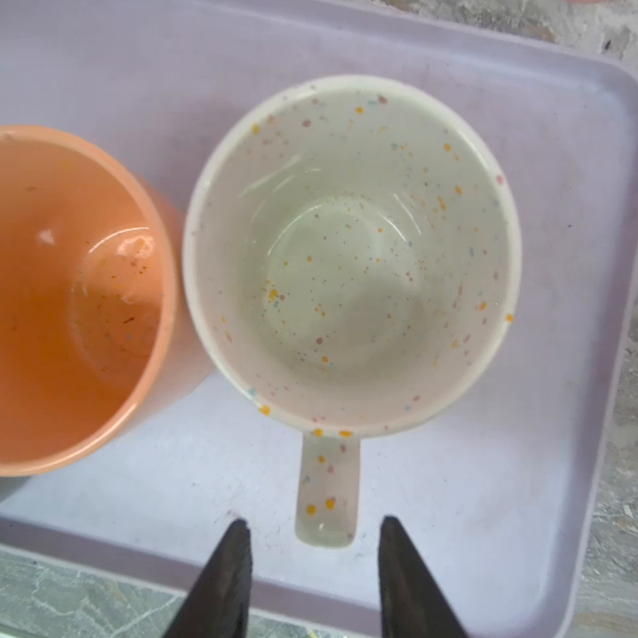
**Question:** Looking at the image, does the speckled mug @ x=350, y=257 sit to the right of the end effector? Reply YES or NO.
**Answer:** YES

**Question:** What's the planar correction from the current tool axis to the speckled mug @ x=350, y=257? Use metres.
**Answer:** Aligning the claw with the speckled mug @ x=350, y=257 in the gripper frame takes 0.018 m to the right and 0.022 m up.

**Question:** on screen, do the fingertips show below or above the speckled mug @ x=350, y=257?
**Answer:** In the picture, the fingertips are below the speckled mug @ x=350, y=257.

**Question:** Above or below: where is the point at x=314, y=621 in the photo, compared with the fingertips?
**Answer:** The point at x=314, y=621 appears below the fingertips in the photo.

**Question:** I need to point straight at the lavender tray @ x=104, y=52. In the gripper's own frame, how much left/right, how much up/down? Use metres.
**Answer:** Shift 0.105 m to the left and 0.106 m up.

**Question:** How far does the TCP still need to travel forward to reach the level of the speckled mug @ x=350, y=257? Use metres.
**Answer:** 0.124 m or so.

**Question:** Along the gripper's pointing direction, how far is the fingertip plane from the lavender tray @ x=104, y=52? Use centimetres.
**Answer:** It's 17.4 cm.

